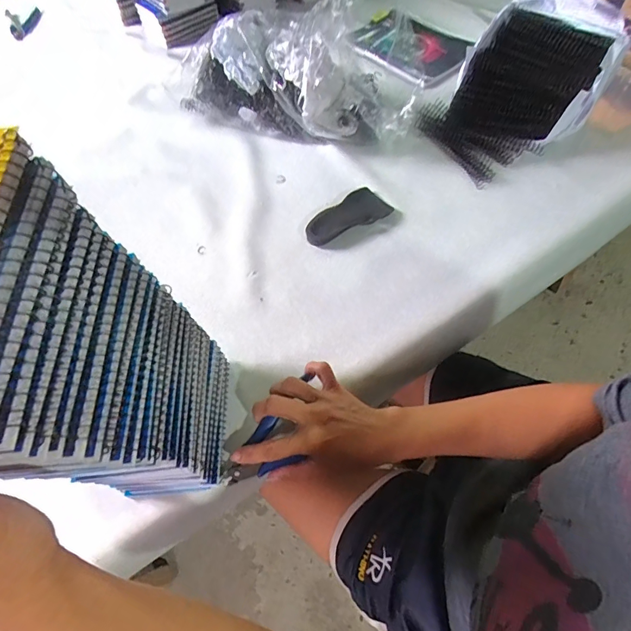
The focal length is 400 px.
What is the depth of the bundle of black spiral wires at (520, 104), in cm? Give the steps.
Edges: (613, 10), (472, 180)
True span ~ 33.5 cm
Span in pixels = sqrt((613 - 472)**2 + (180 - 10)**2) = 221 px
Distance = focal length * true span / span in pixels = 400 * 33.5 / 221 = 60.6 cm
